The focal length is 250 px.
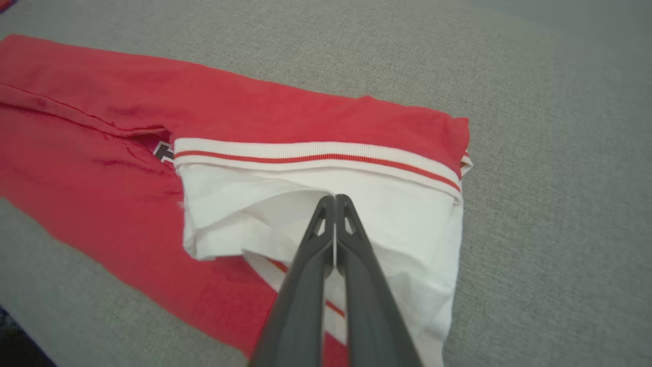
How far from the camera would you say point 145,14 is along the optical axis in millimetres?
258

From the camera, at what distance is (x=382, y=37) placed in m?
0.230

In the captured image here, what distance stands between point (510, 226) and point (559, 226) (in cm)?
3.2

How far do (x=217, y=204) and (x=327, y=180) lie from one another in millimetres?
54

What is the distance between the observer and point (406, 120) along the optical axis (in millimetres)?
148

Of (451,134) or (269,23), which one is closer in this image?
(451,134)

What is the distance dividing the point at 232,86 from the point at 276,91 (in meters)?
0.033

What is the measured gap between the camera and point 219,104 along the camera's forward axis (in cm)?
16.7

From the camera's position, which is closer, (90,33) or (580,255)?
(580,255)

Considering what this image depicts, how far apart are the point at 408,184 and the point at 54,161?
0.234 meters

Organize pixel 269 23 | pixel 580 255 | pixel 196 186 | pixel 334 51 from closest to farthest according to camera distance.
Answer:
pixel 196 186 < pixel 580 255 < pixel 334 51 < pixel 269 23

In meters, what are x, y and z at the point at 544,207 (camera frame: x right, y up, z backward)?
(0.136, -0.016, -0.153)

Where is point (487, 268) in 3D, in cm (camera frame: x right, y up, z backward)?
(9.0, -4.8, -13.8)

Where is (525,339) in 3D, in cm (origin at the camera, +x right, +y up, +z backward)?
(10.2, -8.0, -12.4)

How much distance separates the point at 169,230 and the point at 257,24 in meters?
0.205

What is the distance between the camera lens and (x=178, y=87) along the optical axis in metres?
0.176

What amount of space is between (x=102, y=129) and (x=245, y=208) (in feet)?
0.460

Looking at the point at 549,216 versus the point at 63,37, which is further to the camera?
the point at 63,37

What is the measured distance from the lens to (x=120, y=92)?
17.1 cm

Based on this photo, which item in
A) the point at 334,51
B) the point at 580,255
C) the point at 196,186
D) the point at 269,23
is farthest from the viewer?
the point at 269,23

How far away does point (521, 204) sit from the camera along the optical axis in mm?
154

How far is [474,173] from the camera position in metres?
0.164

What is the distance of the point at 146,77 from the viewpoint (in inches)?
6.94
